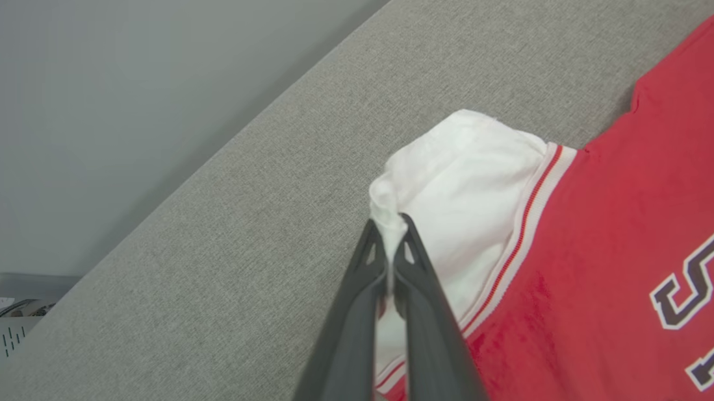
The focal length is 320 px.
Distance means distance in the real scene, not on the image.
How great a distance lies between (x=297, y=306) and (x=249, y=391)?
55mm

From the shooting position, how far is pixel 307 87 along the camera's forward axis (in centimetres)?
27.1

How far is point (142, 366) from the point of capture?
0.690ft

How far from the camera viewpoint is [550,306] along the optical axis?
0.164 meters

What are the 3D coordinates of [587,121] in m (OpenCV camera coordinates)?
(0.149, -0.051, 0.193)

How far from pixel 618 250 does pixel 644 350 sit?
53mm

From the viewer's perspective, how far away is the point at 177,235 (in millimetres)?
243

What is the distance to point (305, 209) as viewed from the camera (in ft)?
0.716

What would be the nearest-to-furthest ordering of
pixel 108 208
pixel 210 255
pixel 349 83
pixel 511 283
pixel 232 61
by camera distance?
pixel 511 283 < pixel 210 255 < pixel 349 83 < pixel 232 61 < pixel 108 208

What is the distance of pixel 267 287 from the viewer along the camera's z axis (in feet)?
0.675

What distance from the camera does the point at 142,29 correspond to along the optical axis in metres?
0.334

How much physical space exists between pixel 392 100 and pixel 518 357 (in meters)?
0.184

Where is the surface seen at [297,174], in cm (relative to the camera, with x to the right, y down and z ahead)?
(-4.2, -1.9, 23.1)

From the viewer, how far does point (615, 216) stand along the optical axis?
172 mm

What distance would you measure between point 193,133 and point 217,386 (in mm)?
376

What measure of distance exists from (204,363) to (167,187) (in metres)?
0.392

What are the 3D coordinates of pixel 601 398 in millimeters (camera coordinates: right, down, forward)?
(124, 101, 148)

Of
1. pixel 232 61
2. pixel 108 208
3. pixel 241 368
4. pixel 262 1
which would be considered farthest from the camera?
pixel 108 208

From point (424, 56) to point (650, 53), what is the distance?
15.6cm

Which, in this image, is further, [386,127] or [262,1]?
[262,1]

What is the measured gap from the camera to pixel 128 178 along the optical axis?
1.509 feet

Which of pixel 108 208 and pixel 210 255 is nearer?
pixel 210 255

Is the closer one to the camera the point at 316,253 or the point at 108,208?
the point at 316,253
